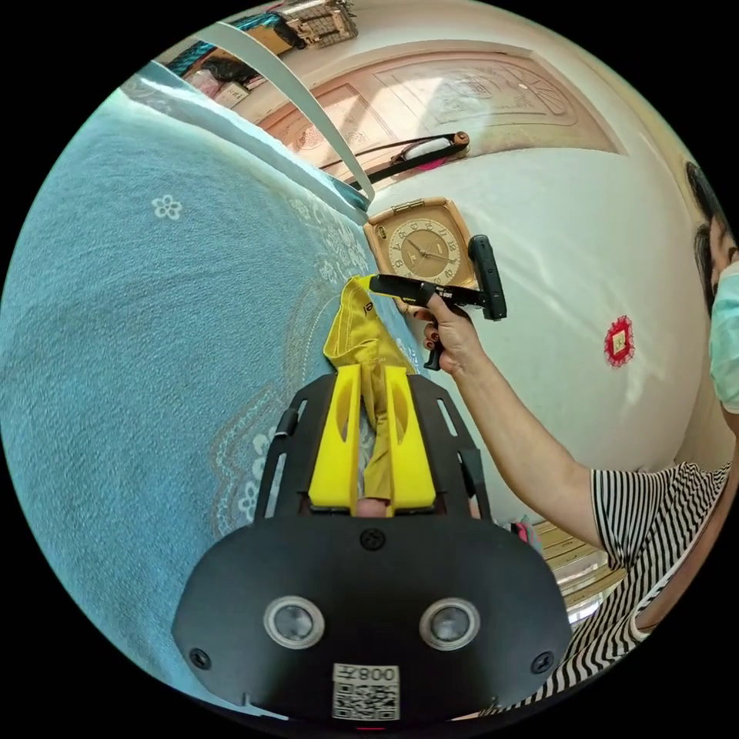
From the viewpoint of this photo, point (193, 347) is 12.9 cm away.
Between point (208, 521) and point (549, 357), the more distant from the lens is point (549, 357).
Along the camera's viewing axis, point (285, 292) is 25.5 cm out.
The range from the camera to point (528, 283) is 96.4 cm.
The camera is separated from point (445, 185) by 85.7 cm.
